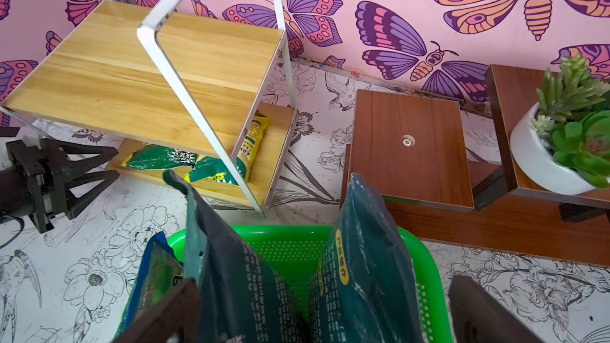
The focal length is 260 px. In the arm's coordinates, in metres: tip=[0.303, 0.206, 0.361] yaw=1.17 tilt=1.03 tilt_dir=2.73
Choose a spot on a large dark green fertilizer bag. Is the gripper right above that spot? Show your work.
Large dark green fertilizer bag: pixel (369, 340)
Spot straight below the gripper: (324, 308)
Error right in the image ≈ 0.024 m
Error up in the image ≈ -0.016 m
Image right, in the arm's axes = (cos(yaw), sin(yaw)) = (cos(1.17), sin(1.17)) = (0.390, 0.921)
Image up, in the arm's axes = (-sin(yaw), cos(yaw)) = (-0.921, 0.390)
Move = error right × image right + error up × image up = 0.024 × (0.390, 0.921) + (-0.016) × (-0.921, 0.390) = (0.024, 0.016) m
New position = tip + move = (0.303, 0.206) + (0.024, 0.016) = (0.327, 0.222) m
Distance to move = √(0.024² + 0.016²) = 0.029 m
Lined up (within 0.02 m)? 0.029 ≥ 0.02, so no
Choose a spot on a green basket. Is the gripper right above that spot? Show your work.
Green basket: pixel (289, 246)
Spot straight below the gripper: (324, 308)
Error right in the image ≈ -0.049 m
Error up in the image ≈ 0.076 m
Image right, in the arm's axes = (cos(yaw), sin(yaw)) = (cos(1.17), sin(1.17)) = (0.390, 0.921)
Image up, in the arm's axes = (-sin(yaw), cos(yaw)) = (-0.921, 0.390)
Move = error right × image right + error up × image up = -0.049 × (0.390, 0.921) + 0.076 × (-0.921, 0.390) = (-0.089, -0.015) m
New position = tip + move = (0.303, 0.206) + (-0.089, -0.015) = (0.214, 0.191) m
Distance to move = √((-0.089)² + (-0.015)²) = 0.090 m
Lined up (within 0.02 m)? 0.090 ≥ 0.02, so no
